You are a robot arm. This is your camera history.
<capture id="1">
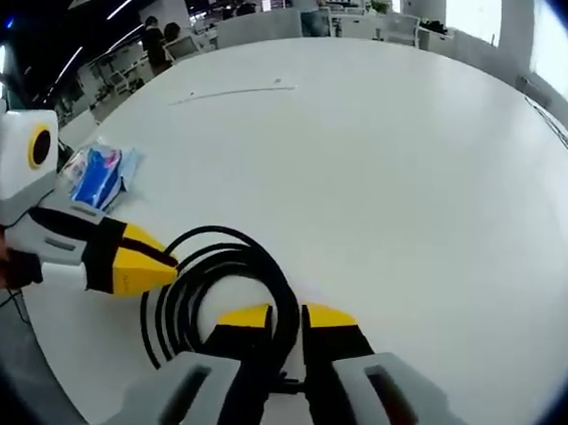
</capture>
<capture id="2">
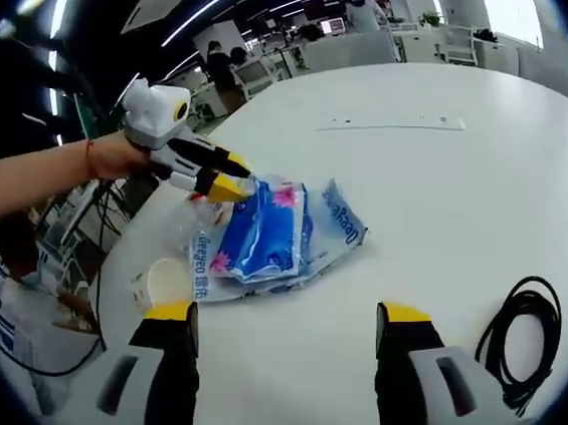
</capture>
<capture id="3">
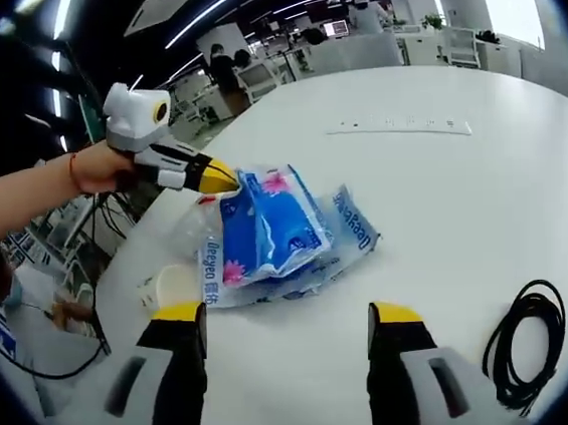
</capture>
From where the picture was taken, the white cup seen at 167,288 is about 20 cm away.
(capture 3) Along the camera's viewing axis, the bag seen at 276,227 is 19 cm out.
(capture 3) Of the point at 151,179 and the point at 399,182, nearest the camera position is the point at 151,179.
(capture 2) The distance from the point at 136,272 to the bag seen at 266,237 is 30 cm.
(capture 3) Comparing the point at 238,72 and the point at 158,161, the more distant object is the point at 238,72.
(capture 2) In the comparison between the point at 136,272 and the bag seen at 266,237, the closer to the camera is the bag seen at 266,237.
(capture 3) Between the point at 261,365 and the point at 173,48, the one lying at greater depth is the point at 173,48.
